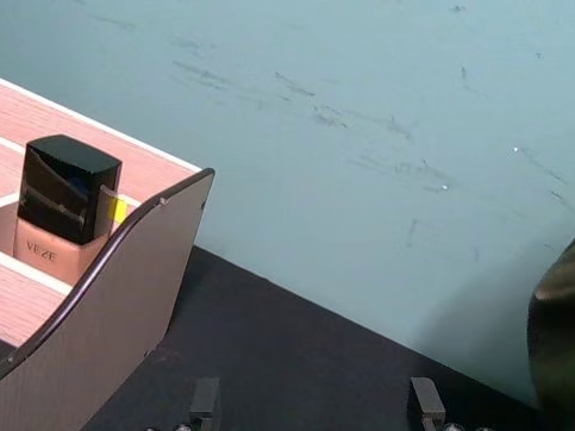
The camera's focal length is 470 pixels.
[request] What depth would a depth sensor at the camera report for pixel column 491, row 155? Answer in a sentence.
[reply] Pixel column 491, row 155 appears at a camera distance of 15.4in.
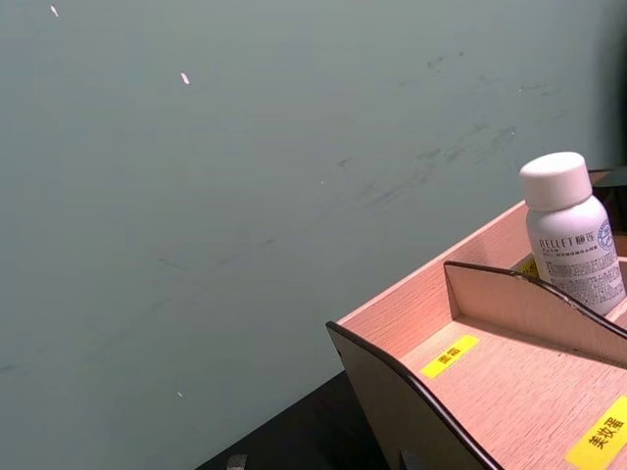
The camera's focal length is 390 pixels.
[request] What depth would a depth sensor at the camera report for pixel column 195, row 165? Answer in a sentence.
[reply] Pixel column 195, row 165 appears at a camera distance of 14.5in.
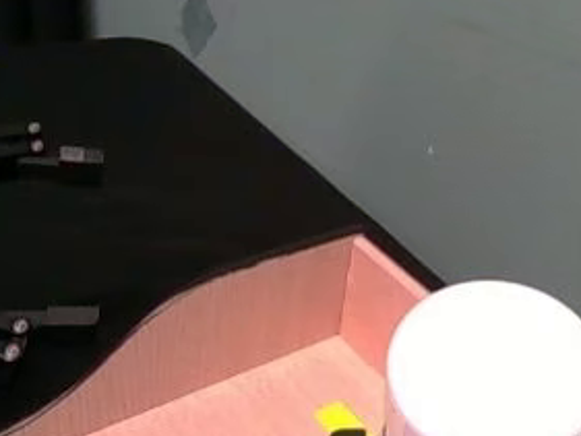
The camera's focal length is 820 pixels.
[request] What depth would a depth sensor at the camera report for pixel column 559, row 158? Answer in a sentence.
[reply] Pixel column 559, row 158 appears at a camera distance of 17.6in.
